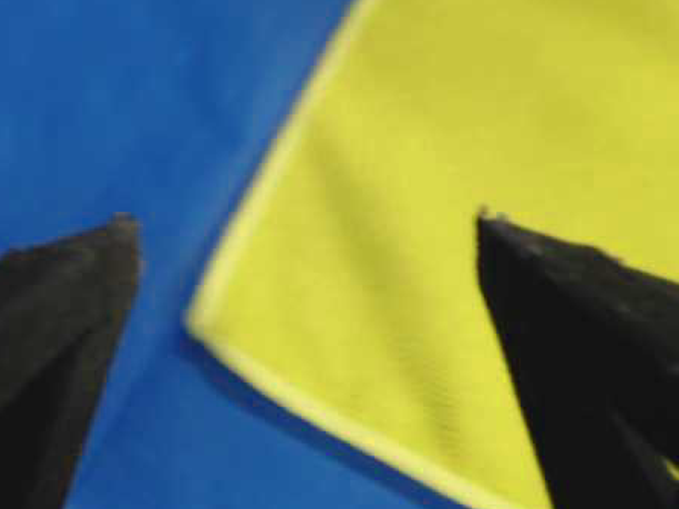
(1) Is the separation between pixel (638, 87) and the camera under 800 mm? (Y/N)
Solution: Y
(2) how much farther is pixel (431, 197) compared to pixel (664, 326)
Solution: 214 mm
(3) How far does pixel (497, 430) lie from the point of view of this shot?
Solution: 283 mm
(4) Who's closer to the camera, pixel (102, 474) or pixel (615, 477)?
Solution: Pixel (615, 477)
